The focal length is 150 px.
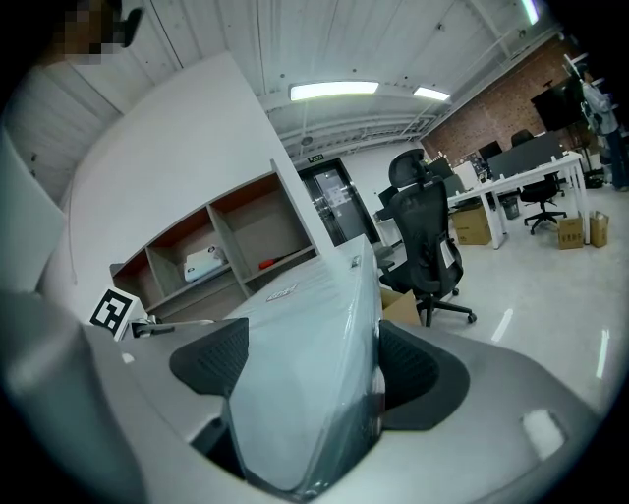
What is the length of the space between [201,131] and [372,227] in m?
3.56

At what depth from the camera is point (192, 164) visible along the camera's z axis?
20.16 inches

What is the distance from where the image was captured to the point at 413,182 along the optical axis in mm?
680

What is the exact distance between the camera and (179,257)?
1.629 feet

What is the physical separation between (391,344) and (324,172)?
387.2 cm

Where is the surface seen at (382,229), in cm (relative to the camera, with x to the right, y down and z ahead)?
(168.6, -49.1, 342.5)

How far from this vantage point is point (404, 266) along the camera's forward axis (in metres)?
1.13

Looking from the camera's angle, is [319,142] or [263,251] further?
[319,142]

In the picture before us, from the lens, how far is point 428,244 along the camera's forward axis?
0.78 metres

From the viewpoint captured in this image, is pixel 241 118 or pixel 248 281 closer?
pixel 248 281

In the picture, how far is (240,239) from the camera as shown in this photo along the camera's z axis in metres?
0.54

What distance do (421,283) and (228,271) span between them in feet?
3.30

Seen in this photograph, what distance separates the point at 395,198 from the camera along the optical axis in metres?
0.68

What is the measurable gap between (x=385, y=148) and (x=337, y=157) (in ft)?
5.01

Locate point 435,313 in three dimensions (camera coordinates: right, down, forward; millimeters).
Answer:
(1054, 550, 1013)

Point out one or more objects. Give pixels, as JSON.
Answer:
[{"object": "package", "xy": [310, 375]}]

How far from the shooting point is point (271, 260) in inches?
21.55
